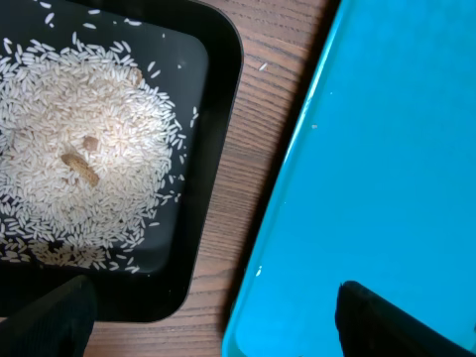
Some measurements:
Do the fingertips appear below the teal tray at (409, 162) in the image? yes
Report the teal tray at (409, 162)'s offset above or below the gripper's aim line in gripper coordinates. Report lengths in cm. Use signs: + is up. -2.9
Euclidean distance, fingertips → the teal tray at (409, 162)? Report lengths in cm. 23.0
